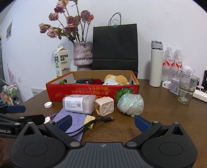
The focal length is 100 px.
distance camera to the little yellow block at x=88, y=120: 22.0cm
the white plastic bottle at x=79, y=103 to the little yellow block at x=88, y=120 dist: 4.9cm
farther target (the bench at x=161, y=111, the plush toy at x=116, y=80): The plush toy
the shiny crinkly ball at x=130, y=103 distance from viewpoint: 22.3cm
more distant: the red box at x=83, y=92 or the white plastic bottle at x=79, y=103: The red box
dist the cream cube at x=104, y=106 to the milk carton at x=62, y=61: 41.7cm
